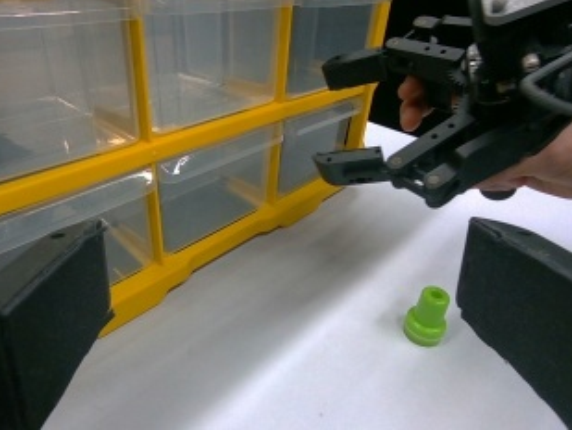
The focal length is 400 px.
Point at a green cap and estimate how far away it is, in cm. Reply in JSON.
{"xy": [424, 321], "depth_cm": 26.5}
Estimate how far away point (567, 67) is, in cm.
16.6
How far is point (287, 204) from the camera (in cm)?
37.2
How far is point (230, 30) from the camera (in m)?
0.259
